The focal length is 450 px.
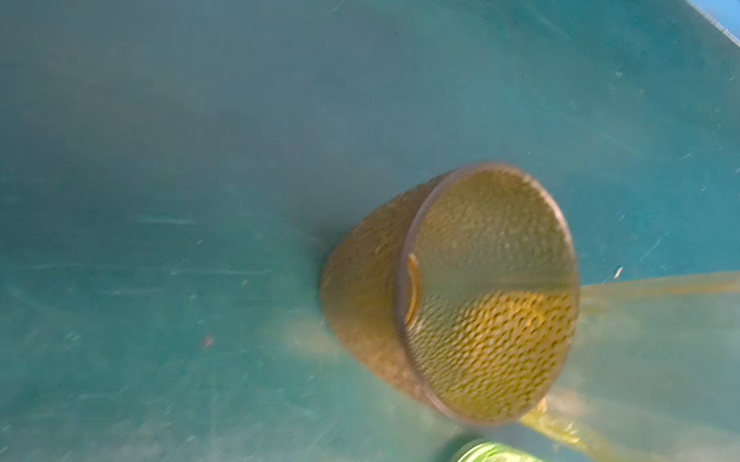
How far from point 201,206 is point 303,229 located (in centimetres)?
3.8

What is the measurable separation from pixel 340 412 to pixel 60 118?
0.136 meters

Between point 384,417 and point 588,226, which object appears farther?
point 588,226

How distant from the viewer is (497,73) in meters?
0.243

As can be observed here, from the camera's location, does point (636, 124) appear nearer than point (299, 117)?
No

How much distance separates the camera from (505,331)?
16.1cm

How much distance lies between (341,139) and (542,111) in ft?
0.421

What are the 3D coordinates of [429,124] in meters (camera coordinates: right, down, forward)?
(0.029, -0.045, 0.219)

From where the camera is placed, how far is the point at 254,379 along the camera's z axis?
0.171 metres

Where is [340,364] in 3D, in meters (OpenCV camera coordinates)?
(-0.012, 0.054, 0.188)

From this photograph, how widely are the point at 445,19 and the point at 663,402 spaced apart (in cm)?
18.1

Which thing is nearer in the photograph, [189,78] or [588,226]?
[189,78]

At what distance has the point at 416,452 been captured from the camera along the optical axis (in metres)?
0.203

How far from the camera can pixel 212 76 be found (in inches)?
6.84

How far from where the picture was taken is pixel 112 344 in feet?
0.495

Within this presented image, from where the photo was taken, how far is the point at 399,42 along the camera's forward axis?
0.701ft

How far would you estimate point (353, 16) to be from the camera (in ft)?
0.668
